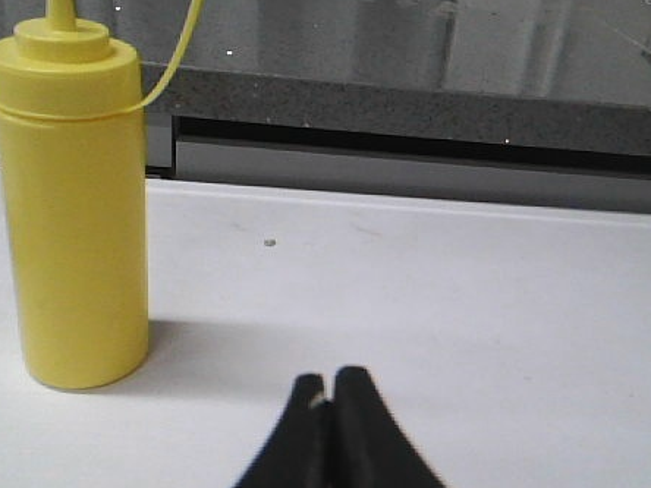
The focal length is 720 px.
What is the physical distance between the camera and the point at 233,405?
367 millimetres

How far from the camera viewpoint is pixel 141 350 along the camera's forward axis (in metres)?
0.382

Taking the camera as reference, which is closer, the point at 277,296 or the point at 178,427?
the point at 178,427

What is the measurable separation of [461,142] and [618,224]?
14.2cm

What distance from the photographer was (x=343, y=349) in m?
0.414

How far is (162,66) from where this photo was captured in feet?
1.755

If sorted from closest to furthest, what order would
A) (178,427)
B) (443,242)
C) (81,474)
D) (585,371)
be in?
(81,474) → (178,427) → (585,371) → (443,242)

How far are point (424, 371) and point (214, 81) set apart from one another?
27.1cm

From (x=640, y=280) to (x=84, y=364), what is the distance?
1.230 ft

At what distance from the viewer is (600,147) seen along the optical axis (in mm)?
571

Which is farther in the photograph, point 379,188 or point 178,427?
point 379,188

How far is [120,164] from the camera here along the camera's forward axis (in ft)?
1.038

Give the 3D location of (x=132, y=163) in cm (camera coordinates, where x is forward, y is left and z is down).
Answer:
(32.4, 8.6, -3.6)

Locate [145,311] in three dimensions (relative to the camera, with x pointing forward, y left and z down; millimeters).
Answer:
(378, 93, 35)

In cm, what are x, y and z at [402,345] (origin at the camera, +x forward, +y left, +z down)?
(42.3, -4.5, 5.9)

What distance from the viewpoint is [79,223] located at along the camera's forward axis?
317 mm

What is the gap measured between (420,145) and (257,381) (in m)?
0.285

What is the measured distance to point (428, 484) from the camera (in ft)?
0.277

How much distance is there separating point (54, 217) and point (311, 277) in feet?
0.653

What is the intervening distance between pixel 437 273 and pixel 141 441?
0.235 m

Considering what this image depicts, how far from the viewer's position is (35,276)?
33.0cm

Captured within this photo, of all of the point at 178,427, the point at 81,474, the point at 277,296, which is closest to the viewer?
the point at 81,474

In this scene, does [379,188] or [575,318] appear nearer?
[575,318]
